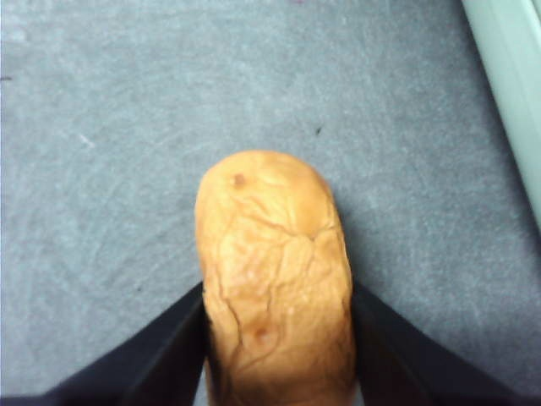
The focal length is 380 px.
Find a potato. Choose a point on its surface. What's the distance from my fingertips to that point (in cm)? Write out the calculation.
Where the fingertips would meet: pixel (280, 293), depth ≈ 12.3 cm
Potato: pixel (265, 220), depth ≈ 10.4 cm
Forward = object depth - fingertip depth = 10.4 - 12.3 = -1.9 cm
Right of the fingertips ≈ -0.4 cm
Down from the fingertips ≈ -2.5 cm
Distance = √(forward² + right² + down²) = √((-1.9)² + (-0.4)² + (-2.5)²) = 3.2 cm
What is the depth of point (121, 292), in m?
0.148
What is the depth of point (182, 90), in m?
0.172
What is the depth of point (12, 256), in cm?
15.1
